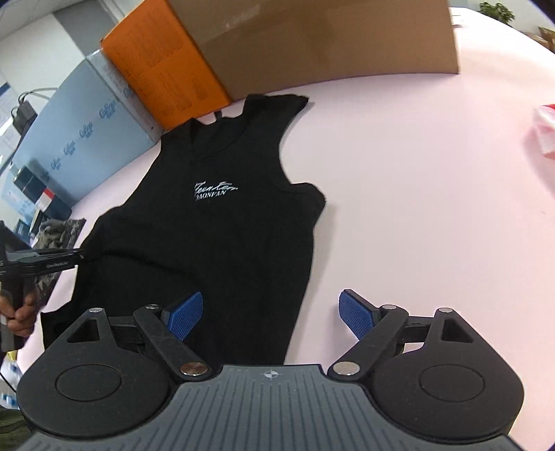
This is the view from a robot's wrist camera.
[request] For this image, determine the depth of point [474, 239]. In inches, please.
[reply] About 5.8 inches
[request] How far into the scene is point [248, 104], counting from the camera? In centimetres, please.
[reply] About 39.6 centimetres
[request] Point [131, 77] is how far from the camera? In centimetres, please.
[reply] About 43.9 centimetres
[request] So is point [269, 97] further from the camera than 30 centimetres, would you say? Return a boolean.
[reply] True
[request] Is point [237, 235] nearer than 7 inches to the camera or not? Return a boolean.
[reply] False
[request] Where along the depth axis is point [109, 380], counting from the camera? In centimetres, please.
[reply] About 4.6 centimetres
